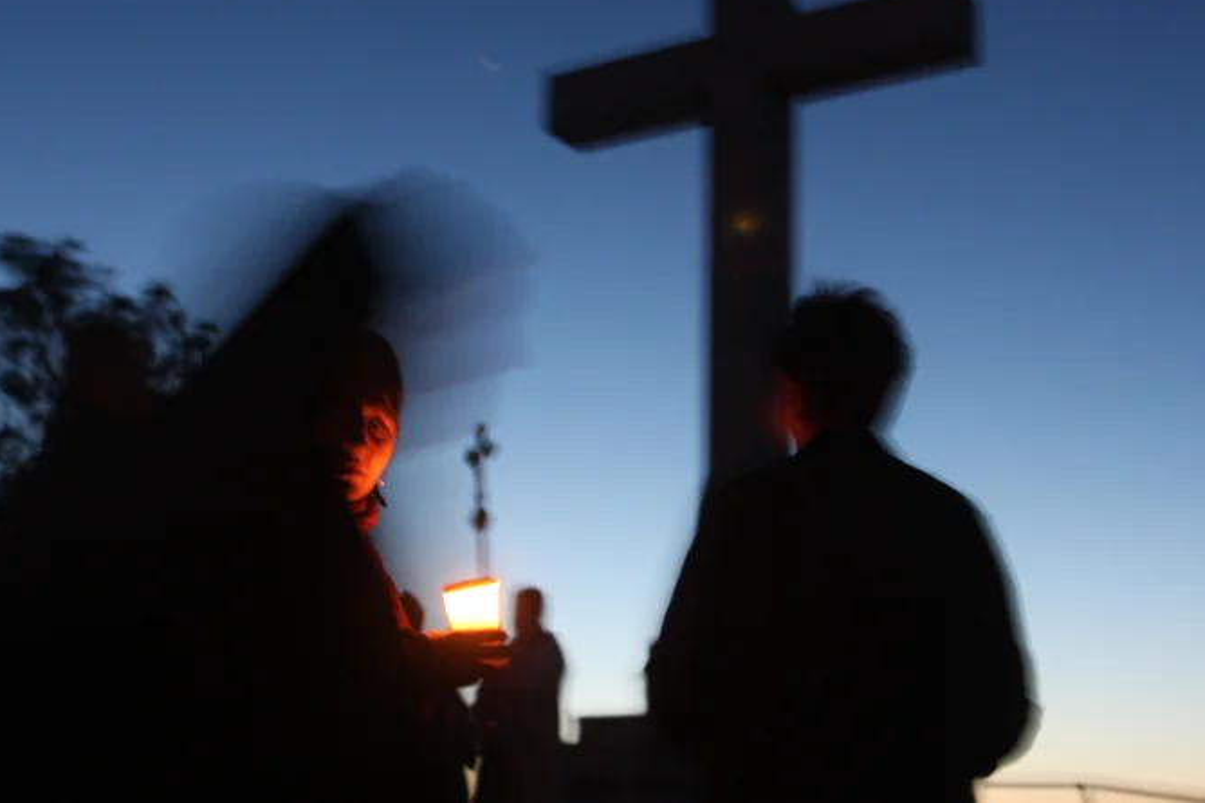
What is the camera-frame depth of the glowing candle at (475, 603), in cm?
252.6
